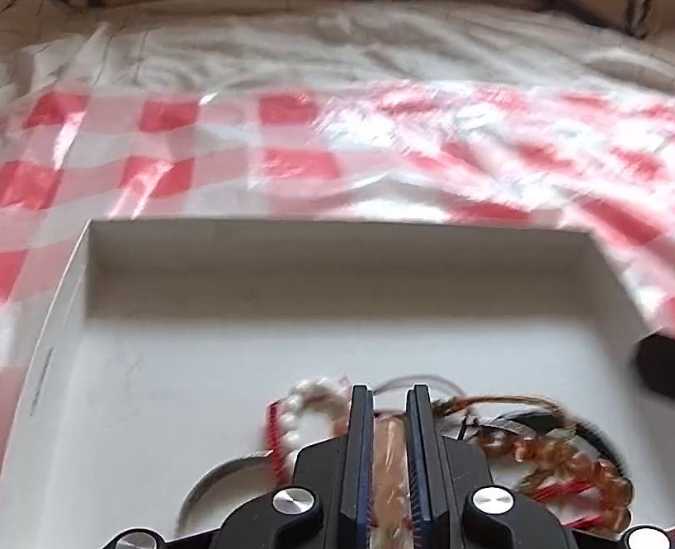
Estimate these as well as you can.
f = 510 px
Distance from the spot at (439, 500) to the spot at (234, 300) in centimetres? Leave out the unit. 19.4
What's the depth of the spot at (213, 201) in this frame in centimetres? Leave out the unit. 33.5
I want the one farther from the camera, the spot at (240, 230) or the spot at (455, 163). spot at (455, 163)
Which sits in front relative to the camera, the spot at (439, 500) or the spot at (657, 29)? spot at (439, 500)
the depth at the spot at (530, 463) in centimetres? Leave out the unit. 19.0
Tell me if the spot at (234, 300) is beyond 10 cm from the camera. Yes.
